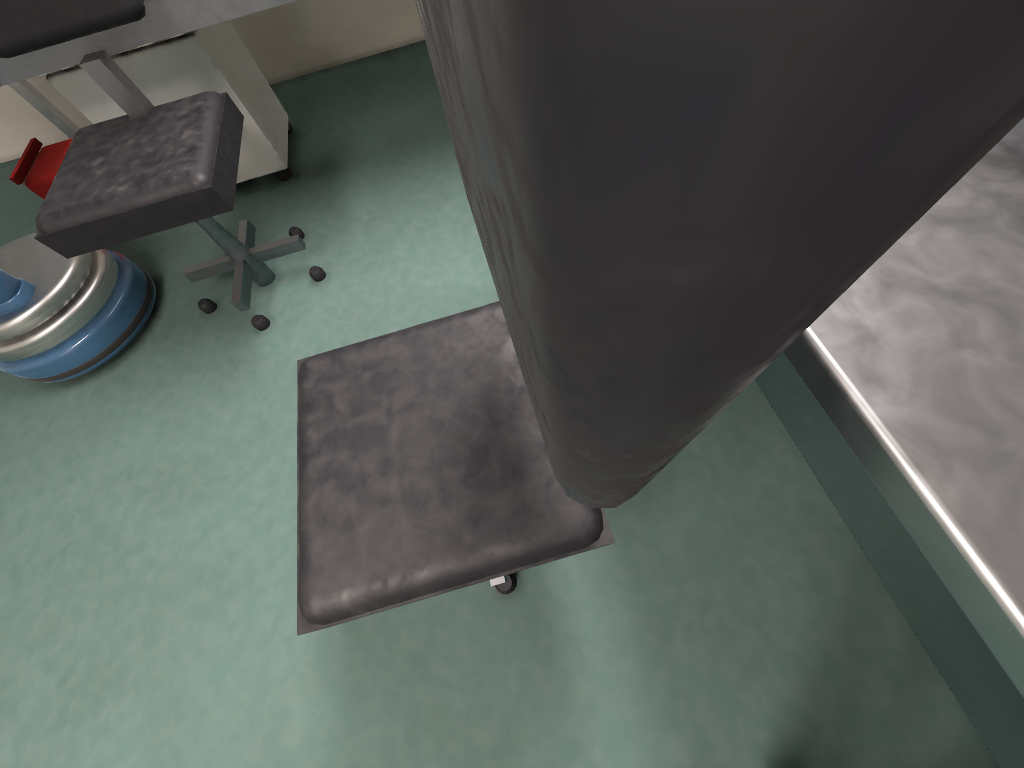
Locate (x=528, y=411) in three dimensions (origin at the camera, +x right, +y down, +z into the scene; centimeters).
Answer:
(2.8, 4.7, 64.7)

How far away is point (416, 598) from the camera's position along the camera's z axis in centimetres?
57.1

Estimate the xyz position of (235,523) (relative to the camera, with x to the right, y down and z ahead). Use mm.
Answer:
(-891, 449, 1218)

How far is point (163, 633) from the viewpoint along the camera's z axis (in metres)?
1.102

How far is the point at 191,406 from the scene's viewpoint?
1.437m

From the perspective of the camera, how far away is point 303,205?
1.876 m

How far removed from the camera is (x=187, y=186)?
3.483 ft

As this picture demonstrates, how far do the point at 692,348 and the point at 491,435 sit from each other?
0.567 metres

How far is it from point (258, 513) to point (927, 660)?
182.6 centimetres

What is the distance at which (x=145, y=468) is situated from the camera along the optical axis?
4.416 feet

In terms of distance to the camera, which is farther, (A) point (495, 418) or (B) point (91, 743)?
(B) point (91, 743)

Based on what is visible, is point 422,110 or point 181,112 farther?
point 422,110

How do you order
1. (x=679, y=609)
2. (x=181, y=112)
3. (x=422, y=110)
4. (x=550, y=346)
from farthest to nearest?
(x=422, y=110) > (x=181, y=112) > (x=679, y=609) > (x=550, y=346)

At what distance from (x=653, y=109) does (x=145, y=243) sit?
2715 millimetres

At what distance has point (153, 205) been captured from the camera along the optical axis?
3.518 ft

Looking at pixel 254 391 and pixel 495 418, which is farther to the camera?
pixel 254 391

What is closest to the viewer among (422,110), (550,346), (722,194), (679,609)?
(722,194)

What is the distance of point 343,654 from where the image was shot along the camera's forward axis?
1023 mm

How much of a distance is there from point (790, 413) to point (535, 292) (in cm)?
120.6

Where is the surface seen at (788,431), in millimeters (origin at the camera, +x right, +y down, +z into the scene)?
(781, 134, 1067)

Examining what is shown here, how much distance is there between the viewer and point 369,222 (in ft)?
5.777

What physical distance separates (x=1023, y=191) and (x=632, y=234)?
0.575 meters

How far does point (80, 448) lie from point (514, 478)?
181.8 centimetres
